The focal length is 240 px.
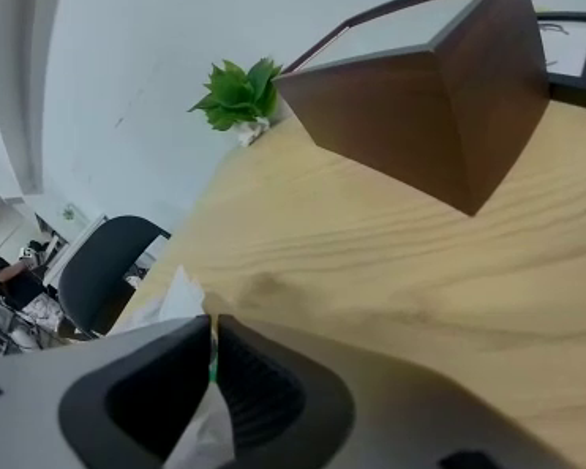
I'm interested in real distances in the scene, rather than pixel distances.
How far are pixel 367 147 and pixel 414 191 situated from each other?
51mm

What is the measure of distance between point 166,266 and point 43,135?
1291 millimetres

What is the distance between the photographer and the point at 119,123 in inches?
22.08

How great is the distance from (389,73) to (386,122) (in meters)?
0.040

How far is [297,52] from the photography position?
33.9 centimetres

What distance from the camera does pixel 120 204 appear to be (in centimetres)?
104.9

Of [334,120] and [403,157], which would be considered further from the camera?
[334,120]

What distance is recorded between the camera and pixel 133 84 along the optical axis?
0.434 meters

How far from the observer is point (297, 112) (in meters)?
0.255

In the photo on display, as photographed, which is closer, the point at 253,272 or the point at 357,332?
the point at 357,332

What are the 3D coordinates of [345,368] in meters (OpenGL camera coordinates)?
(0.035, -0.082, -0.147)

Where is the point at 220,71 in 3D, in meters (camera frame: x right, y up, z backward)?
(-0.116, 0.297, -0.361)

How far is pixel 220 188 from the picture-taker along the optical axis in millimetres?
398

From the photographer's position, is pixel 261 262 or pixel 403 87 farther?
pixel 261 262

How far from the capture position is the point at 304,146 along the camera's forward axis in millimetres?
318

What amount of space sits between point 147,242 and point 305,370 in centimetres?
85.9

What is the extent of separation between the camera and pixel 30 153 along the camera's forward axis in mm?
970
